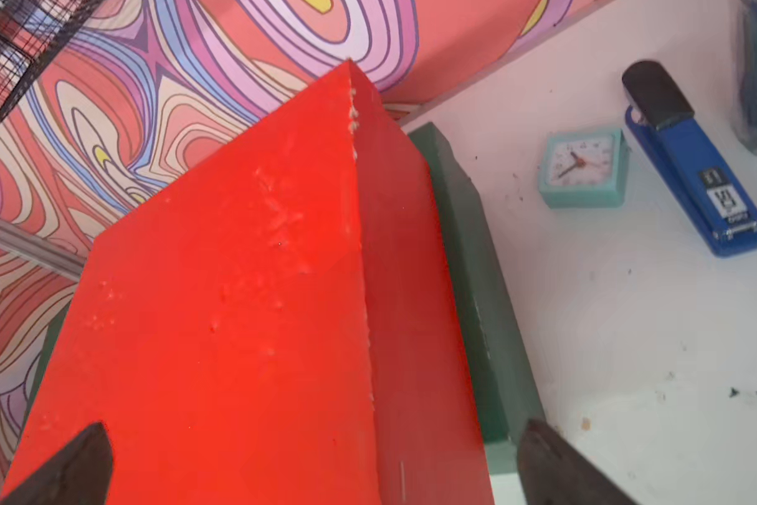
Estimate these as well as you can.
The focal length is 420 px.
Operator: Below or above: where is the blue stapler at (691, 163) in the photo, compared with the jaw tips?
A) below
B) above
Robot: B
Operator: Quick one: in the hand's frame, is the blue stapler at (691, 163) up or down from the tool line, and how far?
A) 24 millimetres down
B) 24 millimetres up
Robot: A
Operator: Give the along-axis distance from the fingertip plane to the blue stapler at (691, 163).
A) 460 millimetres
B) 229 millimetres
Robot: B
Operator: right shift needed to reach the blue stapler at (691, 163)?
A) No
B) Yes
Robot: B
